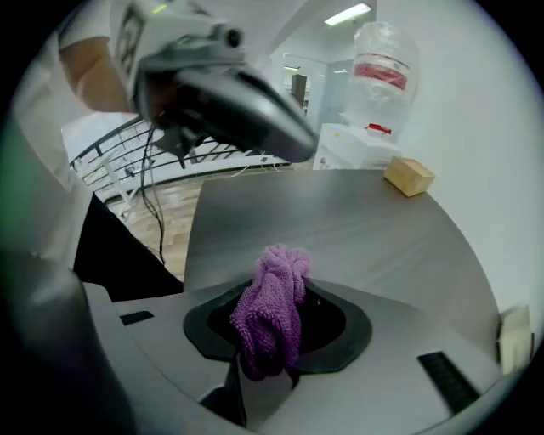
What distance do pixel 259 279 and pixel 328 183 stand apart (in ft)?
0.905

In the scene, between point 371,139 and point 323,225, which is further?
point 371,139

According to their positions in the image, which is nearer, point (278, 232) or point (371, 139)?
point (278, 232)

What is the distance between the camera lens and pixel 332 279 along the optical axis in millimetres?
149

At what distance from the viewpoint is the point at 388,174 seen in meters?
0.338

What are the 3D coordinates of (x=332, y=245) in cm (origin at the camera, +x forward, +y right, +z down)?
(18.3, 8.4, 4.5)

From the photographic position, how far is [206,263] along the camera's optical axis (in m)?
0.153

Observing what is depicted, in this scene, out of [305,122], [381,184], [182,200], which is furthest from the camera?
[182,200]

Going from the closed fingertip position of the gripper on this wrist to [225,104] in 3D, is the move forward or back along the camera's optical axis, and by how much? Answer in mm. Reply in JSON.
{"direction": "back", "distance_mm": 54}

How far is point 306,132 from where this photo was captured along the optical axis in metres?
0.076

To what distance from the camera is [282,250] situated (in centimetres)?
12.4

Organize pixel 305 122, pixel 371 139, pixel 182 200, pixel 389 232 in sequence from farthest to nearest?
pixel 182 200 → pixel 371 139 → pixel 389 232 → pixel 305 122

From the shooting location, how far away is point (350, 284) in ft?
0.471

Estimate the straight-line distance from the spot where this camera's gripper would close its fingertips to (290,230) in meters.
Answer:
0.100

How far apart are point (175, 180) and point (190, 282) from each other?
7.419ft

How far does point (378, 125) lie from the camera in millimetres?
345

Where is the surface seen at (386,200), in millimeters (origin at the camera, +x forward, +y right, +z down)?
(273, 283, -40)

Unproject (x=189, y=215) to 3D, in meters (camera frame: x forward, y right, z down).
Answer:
(1.273, -0.991, 0.000)

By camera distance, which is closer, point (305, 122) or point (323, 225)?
point (305, 122)

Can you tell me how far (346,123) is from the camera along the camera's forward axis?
0.458 meters

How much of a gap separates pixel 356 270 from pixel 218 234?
21.0 centimetres

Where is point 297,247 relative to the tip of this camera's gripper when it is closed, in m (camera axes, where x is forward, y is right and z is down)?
(0.072, 0.036, -0.007)

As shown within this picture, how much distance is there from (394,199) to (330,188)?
20.3 centimetres

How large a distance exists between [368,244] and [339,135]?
0.462 metres

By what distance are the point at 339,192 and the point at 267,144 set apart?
255 mm

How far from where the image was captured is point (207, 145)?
199.6 cm

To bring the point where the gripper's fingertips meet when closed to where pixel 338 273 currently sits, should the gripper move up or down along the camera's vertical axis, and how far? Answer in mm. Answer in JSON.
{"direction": "down", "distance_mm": 25}
